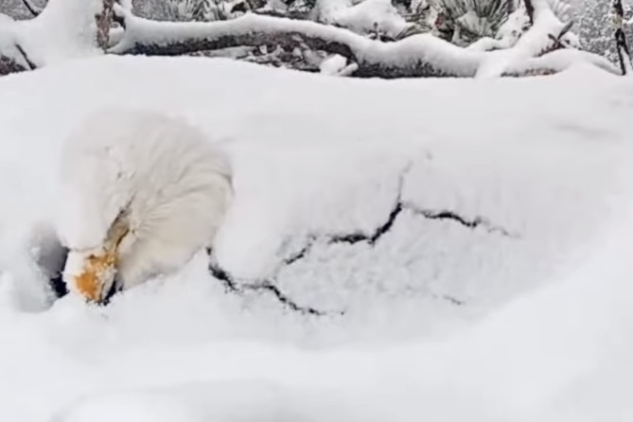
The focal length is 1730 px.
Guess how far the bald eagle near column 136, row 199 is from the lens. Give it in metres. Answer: Somewhere near 1.458 m.
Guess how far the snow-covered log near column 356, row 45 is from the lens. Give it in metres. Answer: Somewhere near 2.328 m.
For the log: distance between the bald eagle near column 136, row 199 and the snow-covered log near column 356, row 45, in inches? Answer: Around 36.1 in.
